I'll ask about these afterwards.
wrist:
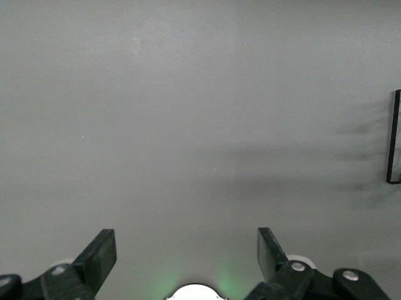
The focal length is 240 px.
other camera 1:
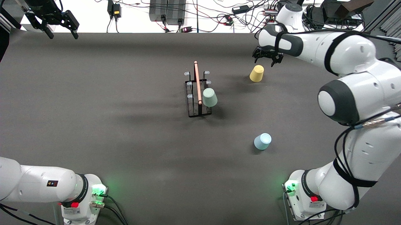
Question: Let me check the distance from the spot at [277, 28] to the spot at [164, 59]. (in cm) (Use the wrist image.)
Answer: 24.8

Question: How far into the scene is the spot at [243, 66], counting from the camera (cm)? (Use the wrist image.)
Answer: 52.5

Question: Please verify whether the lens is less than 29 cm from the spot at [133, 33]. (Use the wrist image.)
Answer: no

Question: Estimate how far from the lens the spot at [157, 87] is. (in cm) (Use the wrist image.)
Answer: 54.1

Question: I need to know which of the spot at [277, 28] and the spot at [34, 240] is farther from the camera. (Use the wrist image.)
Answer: spot at [34, 240]

